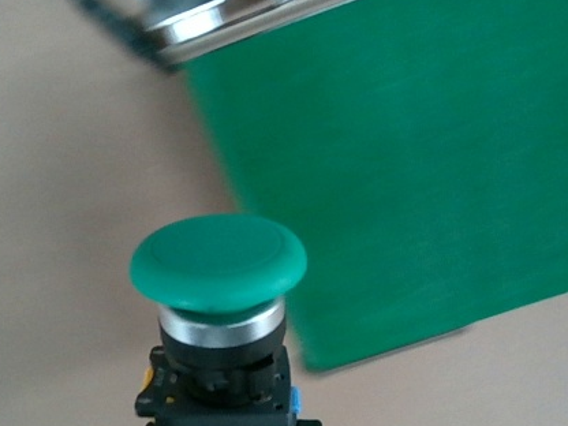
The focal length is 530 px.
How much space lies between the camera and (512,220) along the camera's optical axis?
0.723 ft

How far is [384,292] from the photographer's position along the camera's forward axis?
0.754 ft

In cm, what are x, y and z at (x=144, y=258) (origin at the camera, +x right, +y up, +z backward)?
(-3.0, -1.0, -11.3)

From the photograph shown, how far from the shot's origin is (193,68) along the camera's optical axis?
0.619 ft

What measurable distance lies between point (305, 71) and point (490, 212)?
9.5cm

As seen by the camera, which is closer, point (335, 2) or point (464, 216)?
point (335, 2)

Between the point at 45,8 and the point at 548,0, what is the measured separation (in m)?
0.201

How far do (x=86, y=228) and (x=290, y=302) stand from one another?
12.1 cm

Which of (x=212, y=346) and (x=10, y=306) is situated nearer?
(x=212, y=346)

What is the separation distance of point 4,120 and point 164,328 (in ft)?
0.621

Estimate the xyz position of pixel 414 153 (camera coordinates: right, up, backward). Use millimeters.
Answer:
(50, 22, -206)

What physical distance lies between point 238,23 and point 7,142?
0.458 feet

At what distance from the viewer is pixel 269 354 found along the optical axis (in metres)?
0.114

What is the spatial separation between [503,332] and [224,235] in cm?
27.2

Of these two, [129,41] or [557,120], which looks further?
[129,41]

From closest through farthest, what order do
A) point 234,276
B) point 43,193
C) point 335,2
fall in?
1. point 234,276
2. point 335,2
3. point 43,193

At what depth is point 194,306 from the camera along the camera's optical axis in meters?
0.103

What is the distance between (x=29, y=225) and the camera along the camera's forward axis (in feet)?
0.894

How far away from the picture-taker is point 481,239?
22.3 cm

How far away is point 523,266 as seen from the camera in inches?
9.01

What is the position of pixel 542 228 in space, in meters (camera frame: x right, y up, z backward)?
(0.108, -0.007, -0.223)

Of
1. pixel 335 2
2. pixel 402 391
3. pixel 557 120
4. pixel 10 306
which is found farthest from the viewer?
pixel 402 391

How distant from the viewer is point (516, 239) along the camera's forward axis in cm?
22.4
